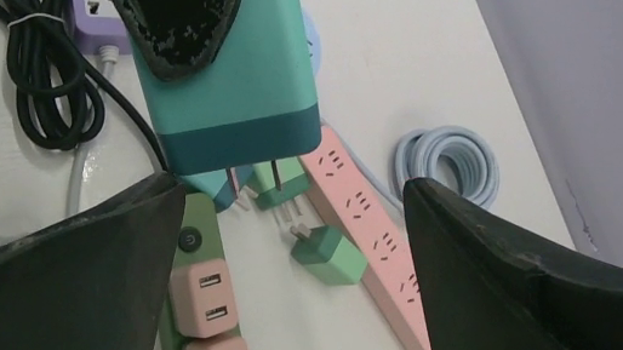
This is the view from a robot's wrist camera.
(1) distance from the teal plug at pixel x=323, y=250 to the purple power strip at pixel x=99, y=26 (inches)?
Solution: Estimated: 8.9 inches.
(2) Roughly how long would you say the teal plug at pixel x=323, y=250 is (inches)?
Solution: I'd guess 2.5 inches.
